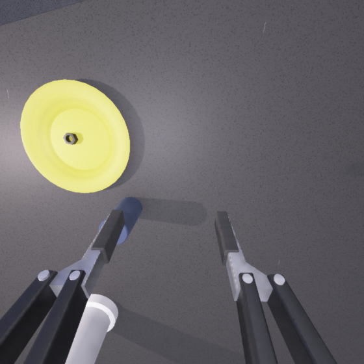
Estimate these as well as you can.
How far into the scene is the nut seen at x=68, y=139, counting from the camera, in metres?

approximately 0.270 m

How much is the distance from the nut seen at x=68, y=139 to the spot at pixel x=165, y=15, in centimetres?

approximately 21.7 cm

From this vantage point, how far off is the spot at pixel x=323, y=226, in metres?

approximately 0.305 m

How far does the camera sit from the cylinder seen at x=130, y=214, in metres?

approximately 0.255 m

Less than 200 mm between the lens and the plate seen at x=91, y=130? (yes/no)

no

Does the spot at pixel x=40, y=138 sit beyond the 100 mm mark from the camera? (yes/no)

yes

